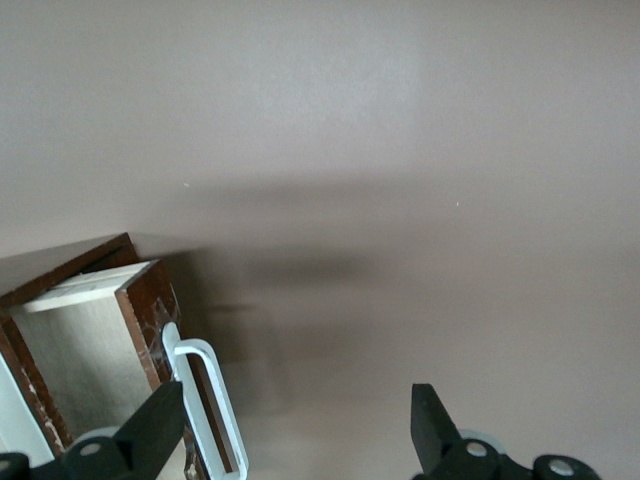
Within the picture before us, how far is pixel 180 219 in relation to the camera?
477mm

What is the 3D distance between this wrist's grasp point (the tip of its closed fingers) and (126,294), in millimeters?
207

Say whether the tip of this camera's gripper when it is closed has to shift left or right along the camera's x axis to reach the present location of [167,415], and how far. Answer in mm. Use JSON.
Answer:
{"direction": "left", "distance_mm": 41}

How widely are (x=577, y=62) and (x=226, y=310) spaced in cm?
50.8

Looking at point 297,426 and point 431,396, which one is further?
point 297,426

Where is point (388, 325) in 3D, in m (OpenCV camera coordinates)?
(0.089, 0.108, 0.525)

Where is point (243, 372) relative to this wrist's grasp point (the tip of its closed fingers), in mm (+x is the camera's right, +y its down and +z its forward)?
(-100, 127, 384)

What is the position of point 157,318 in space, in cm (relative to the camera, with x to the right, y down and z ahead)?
(-15.0, 6.6, 35.0)

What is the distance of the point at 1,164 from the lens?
0.455 meters

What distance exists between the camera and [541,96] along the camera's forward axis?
434mm

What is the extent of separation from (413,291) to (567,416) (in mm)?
320

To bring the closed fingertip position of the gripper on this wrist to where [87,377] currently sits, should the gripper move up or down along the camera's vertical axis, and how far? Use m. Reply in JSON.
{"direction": "down", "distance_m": 0.080}

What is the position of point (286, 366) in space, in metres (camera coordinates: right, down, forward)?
(-0.051, 0.170, 0.545)

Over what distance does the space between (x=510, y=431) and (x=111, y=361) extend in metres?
0.558

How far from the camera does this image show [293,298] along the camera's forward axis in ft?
1.678

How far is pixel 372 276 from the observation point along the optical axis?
0.502m

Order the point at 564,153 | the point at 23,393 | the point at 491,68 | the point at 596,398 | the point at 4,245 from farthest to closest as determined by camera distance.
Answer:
the point at 596,398
the point at 4,245
the point at 564,153
the point at 491,68
the point at 23,393

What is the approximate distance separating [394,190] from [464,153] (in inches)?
3.59

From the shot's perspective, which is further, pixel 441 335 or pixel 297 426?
pixel 297 426

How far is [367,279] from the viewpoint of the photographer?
0.503 m

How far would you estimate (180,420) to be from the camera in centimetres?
14.5

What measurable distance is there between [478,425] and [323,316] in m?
0.297

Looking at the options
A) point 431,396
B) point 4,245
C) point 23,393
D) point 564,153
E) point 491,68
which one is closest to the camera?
point 431,396

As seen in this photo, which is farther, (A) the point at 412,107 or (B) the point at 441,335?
(B) the point at 441,335

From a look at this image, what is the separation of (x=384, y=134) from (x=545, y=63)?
0.190 metres

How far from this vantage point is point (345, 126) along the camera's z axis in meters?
0.444

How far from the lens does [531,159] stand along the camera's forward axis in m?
0.456
